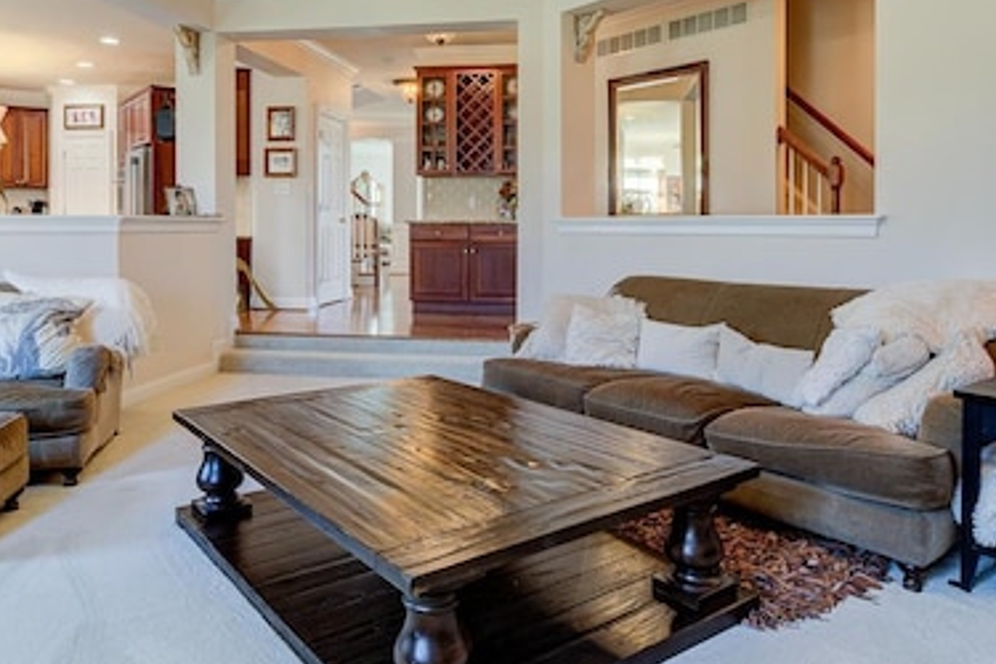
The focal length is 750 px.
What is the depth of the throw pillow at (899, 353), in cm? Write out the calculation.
Endpoints: (876, 369), (927, 342)
Actual size ~ 21.7 cm
Size in pixels = sqrt((927 - 876)**2 + (369 - 342)**2) = 58 px
Depth = focal length * actual size / size in pixels = 750 * 21.7 / 58 = 280.6 cm
